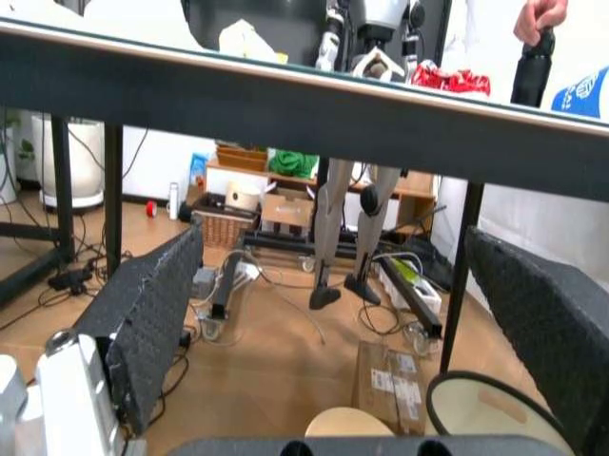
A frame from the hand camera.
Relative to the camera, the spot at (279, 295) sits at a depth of 1.8 m.
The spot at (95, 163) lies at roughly 2.3 m from the camera.
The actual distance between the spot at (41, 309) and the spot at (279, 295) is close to 1.1 m.
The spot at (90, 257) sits 1.8 m from the camera.
